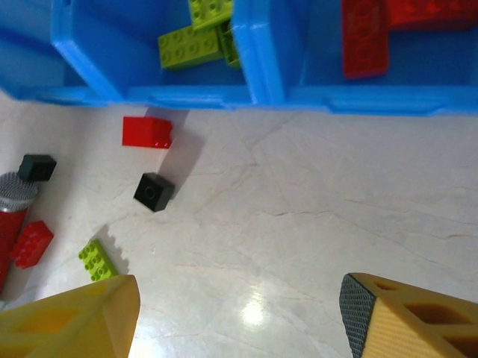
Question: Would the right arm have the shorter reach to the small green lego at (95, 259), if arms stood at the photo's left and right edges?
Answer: no

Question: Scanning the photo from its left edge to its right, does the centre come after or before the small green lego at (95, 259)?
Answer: after

